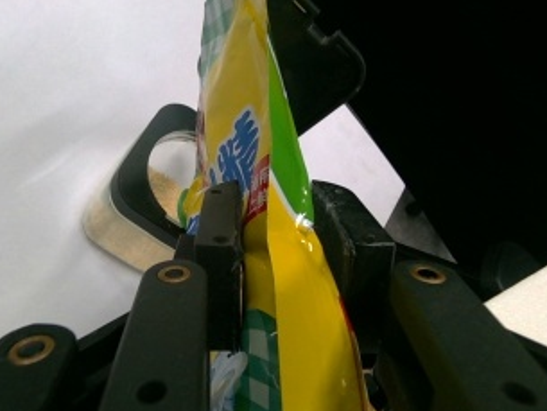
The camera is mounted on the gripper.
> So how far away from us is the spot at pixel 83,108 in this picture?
roughly 26.5 centimeters
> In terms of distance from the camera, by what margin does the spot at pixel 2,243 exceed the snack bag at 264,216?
roughly 12.3 centimeters
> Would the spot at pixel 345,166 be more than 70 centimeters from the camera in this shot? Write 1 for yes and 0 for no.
0
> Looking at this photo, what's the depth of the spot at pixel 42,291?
roughly 21.5 centimeters
